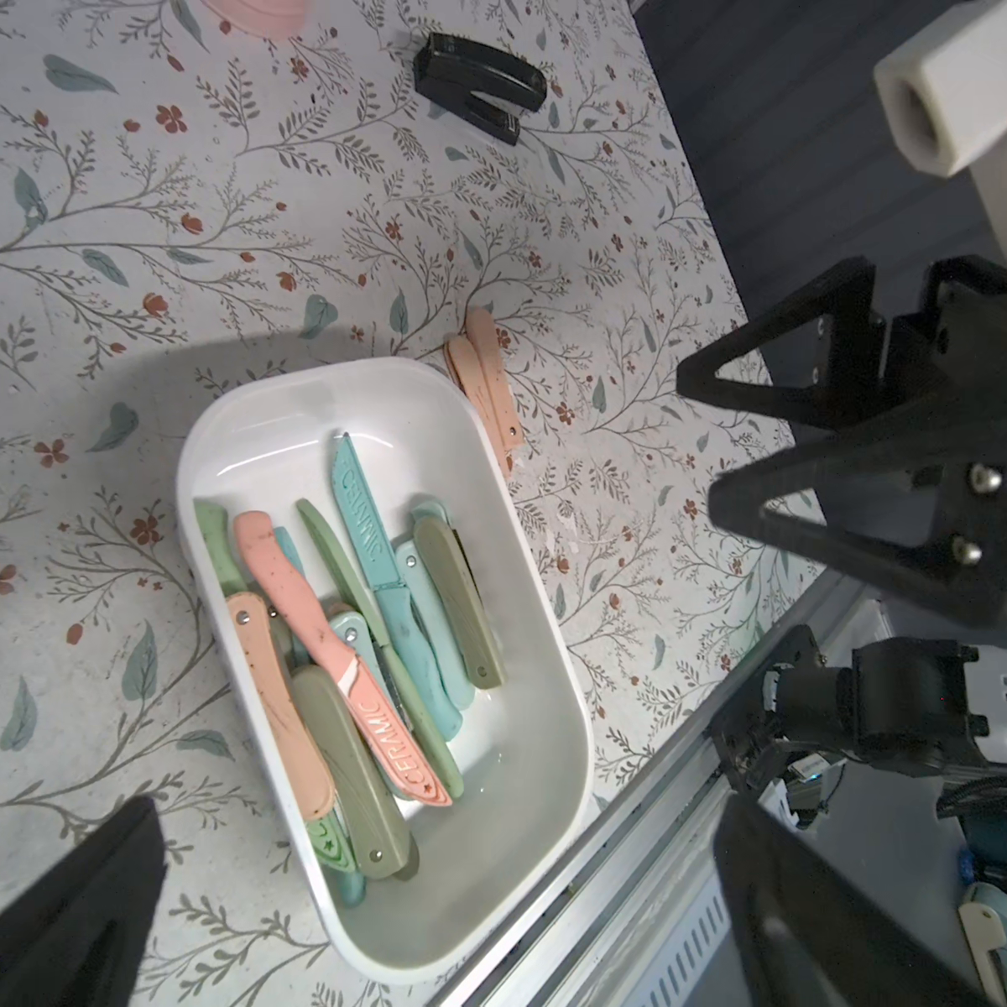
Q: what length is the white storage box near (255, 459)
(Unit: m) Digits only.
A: 0.245
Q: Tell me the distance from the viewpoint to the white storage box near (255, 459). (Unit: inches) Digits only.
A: 11.7
